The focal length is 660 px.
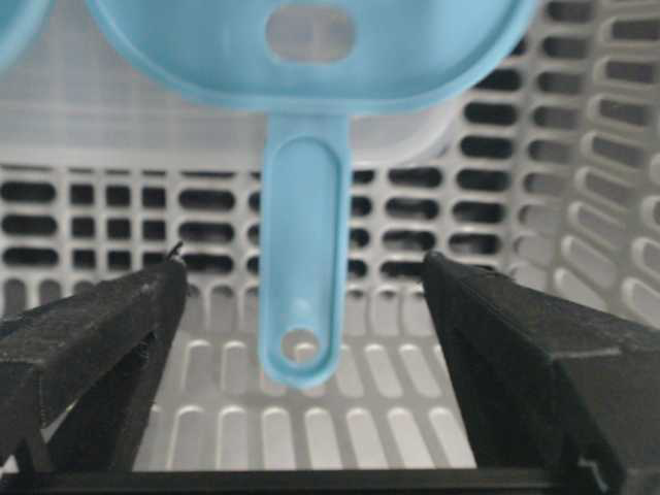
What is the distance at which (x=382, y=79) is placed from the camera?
178 mm

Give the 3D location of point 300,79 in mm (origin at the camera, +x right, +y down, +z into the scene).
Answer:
(-5, -44, 178)

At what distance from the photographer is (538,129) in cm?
26.4

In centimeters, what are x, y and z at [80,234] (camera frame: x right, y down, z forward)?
(-10.0, -0.4, 27.7)

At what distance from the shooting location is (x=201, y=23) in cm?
17.6

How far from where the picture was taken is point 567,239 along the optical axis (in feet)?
0.849

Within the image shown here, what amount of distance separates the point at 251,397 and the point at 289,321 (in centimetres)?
6.5

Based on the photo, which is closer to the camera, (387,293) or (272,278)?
(272,278)

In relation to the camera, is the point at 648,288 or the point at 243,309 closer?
the point at 648,288

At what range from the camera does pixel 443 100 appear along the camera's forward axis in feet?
0.580

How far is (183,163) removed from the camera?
19.1 centimetres

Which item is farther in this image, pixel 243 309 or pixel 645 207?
pixel 243 309

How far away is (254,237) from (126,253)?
0.180ft

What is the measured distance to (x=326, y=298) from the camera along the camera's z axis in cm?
19.4

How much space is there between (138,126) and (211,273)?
0.105m

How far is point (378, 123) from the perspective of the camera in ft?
0.616

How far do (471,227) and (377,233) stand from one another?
0.129 feet

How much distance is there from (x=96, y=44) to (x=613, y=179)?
179mm

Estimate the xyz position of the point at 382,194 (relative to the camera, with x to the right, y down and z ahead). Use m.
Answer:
(0.027, -0.020, 0.273)

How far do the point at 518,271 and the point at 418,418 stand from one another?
8.1cm

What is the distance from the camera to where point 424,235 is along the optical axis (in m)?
0.283
